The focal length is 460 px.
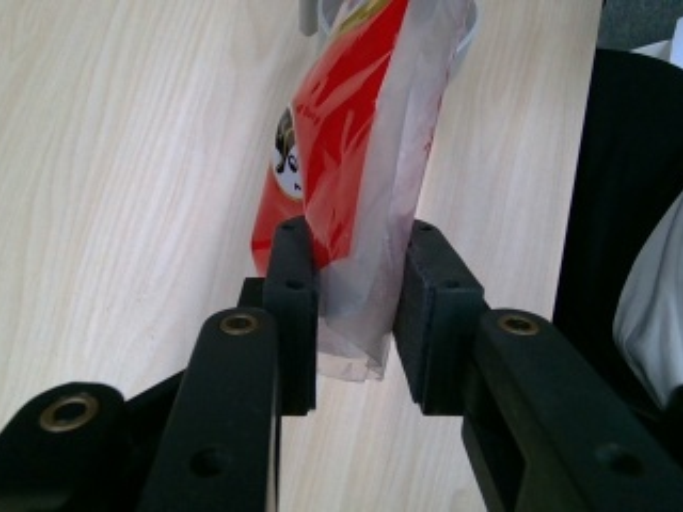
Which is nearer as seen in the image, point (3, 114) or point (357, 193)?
point (357, 193)

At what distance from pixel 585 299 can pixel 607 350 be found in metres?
0.045

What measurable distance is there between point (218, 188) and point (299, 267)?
0.249 meters

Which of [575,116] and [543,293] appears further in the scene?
[575,116]

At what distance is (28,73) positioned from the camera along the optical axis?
342 millimetres

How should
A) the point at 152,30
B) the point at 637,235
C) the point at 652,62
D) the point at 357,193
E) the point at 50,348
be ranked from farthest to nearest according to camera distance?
the point at 652,62 > the point at 637,235 > the point at 152,30 > the point at 50,348 > the point at 357,193

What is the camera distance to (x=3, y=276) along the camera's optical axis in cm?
30.9

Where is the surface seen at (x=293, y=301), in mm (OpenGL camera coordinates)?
(-9, -8, -85)

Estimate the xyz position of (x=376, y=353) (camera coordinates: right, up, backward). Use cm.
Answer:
(0.7, -2.1, -10.0)

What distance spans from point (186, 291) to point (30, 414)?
26.0 cm

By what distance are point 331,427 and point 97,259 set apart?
0.196m

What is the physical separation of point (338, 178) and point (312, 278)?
0.93 inches

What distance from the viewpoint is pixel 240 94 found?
0.342m

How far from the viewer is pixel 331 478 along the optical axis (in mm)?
288

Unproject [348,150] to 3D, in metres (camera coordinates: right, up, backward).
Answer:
(0.001, 0.022, -0.099)

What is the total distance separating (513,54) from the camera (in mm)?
354

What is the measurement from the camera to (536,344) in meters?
0.074

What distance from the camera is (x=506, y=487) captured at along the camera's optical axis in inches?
2.82

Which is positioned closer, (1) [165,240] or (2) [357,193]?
(2) [357,193]

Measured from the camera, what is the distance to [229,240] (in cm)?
31.8

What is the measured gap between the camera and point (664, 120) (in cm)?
42.2

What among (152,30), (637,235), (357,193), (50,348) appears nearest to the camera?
(357,193)

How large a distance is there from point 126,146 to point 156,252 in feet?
0.278
